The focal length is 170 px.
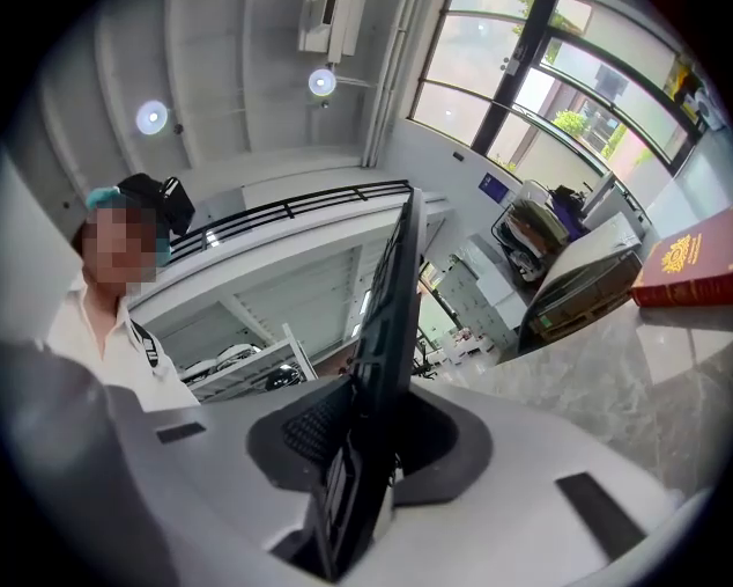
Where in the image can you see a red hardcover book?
(691, 270)

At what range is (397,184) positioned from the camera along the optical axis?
330.1 centimetres

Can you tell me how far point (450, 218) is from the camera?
117.81 inches

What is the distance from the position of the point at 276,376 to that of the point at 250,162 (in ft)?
13.689

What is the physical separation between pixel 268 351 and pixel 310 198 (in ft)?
7.992

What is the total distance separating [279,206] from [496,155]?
361.9 centimetres

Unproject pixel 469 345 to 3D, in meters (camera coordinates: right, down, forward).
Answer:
(2.444, 1.234, 3.716)

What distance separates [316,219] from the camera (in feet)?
6.263

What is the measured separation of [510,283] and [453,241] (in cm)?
138.8

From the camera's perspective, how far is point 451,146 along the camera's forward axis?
2.308m

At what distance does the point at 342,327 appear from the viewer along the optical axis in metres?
5.562

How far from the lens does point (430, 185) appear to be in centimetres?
302.2

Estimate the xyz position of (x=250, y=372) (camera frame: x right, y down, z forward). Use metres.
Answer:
(-1.085, 0.739, 1.386)

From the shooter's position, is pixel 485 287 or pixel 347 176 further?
pixel 347 176

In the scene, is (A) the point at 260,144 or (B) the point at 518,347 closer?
(B) the point at 518,347

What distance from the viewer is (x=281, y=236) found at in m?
1.760

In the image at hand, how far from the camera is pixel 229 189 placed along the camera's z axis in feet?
8.426

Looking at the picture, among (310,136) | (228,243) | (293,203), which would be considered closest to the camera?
(228,243)
